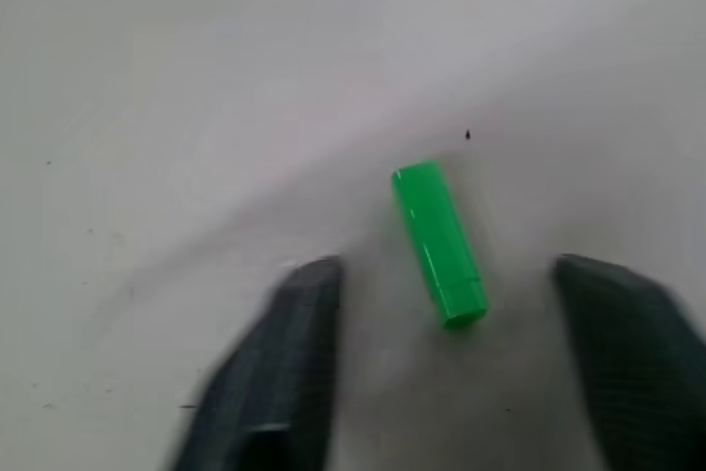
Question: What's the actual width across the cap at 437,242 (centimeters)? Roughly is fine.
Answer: About 1 centimeter across.

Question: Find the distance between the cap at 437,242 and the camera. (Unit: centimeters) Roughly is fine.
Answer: 10 centimeters from the camera.

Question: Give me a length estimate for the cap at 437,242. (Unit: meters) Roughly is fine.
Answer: It's about 0.03 meters long.

